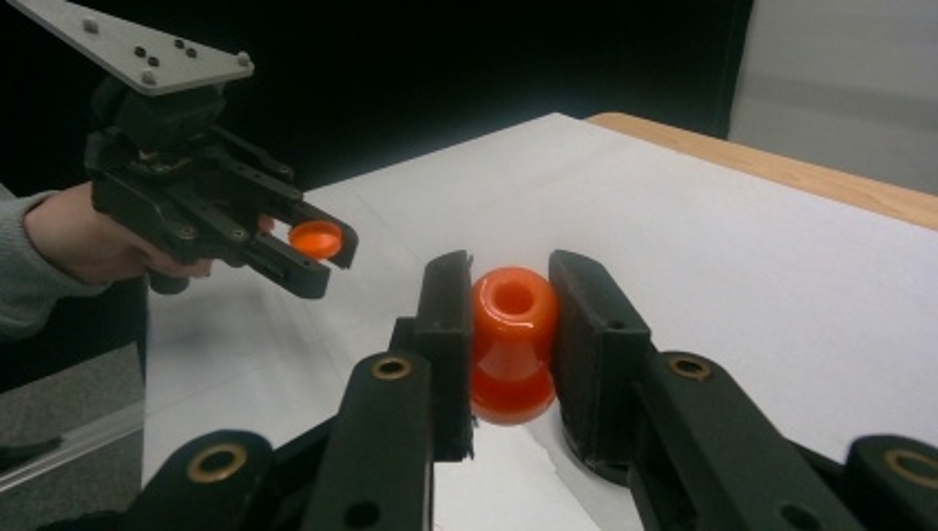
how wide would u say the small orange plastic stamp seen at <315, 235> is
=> It's about 2.5 centimetres across.
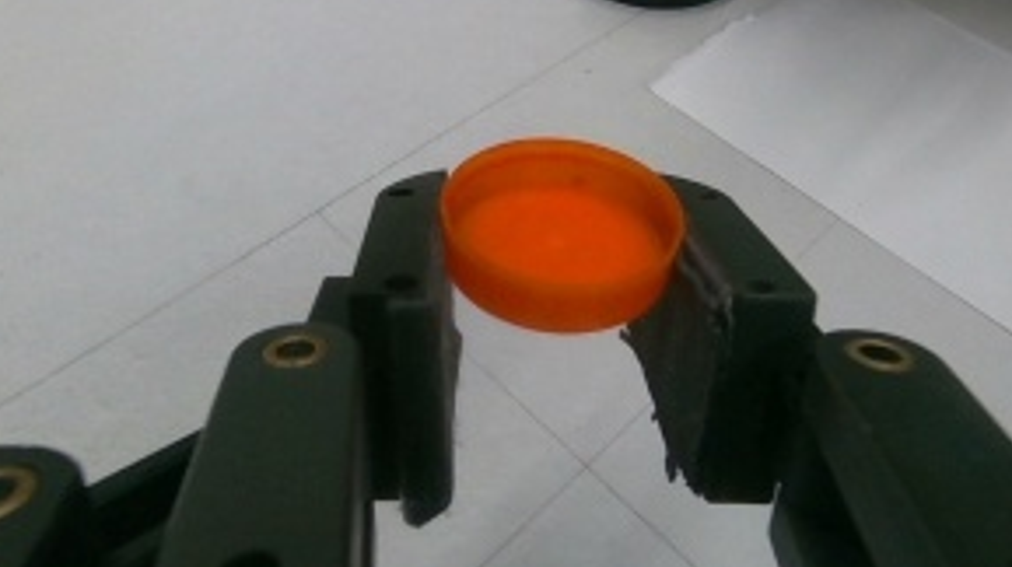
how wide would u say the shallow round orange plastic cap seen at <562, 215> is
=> It's about 3.1 centimetres across.
